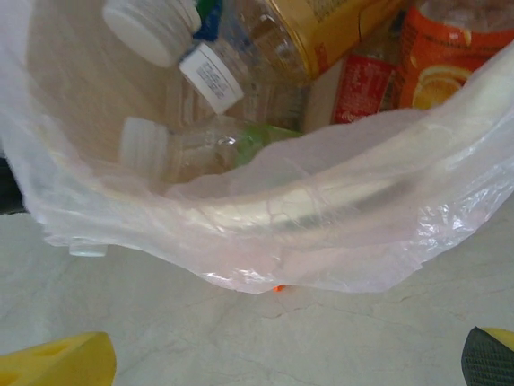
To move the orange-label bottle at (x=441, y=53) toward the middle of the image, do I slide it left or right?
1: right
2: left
2

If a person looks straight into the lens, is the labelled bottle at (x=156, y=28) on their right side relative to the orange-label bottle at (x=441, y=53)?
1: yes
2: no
1

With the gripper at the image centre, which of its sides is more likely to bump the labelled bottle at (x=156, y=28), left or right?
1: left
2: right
1

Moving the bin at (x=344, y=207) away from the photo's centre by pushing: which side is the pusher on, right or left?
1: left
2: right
1

